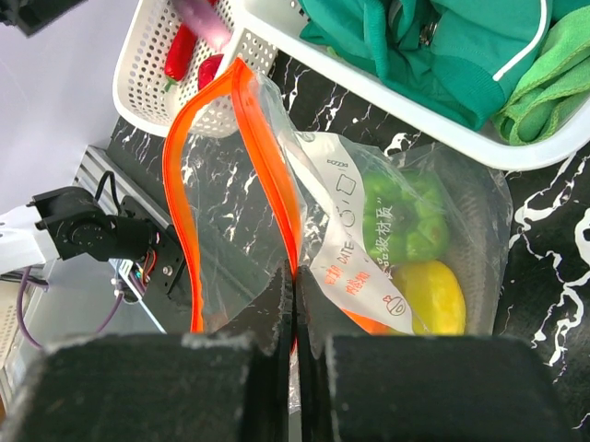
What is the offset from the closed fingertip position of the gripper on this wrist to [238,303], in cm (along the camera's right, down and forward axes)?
(-7.1, 7.5, 28.7)

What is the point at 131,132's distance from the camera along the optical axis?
0.642 m

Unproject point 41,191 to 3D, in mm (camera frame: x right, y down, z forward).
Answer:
(-512, -68, 709)

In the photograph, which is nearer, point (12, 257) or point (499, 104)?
point (499, 104)

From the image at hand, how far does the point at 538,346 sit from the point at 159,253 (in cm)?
46.3

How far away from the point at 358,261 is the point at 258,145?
0.073 meters

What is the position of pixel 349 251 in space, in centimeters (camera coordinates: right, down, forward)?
(2.4, 1.2, 16.7)

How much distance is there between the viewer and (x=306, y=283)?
0.392ft

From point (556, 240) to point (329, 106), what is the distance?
25.4 centimetres

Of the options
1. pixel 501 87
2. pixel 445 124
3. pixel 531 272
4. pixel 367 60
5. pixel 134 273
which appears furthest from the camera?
pixel 134 273

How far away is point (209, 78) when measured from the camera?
1.419ft

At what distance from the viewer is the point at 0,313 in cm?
73.7

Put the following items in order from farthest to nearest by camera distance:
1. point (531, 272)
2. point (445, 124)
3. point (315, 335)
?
point (531, 272)
point (445, 124)
point (315, 335)

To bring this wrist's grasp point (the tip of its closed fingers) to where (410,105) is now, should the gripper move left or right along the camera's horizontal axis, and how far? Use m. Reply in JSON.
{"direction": "right", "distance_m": 0.075}

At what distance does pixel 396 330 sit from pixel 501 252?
0.531ft

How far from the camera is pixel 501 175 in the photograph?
0.295 metres

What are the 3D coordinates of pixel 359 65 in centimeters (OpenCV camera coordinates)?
(5.8, -15.1, 34.1)

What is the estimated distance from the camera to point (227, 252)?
1.509 ft

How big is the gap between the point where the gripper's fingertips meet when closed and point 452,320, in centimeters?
15.9

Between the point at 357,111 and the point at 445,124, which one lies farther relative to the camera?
the point at 357,111

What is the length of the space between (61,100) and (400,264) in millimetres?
678

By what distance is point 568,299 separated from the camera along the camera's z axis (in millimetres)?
259

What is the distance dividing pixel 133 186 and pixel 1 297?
0.409 metres

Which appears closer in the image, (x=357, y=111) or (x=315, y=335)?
(x=315, y=335)

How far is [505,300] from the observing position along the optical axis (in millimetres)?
281

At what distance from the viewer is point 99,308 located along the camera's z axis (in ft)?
1.995

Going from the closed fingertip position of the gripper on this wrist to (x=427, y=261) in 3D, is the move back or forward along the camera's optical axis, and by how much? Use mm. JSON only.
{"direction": "forward", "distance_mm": 123}
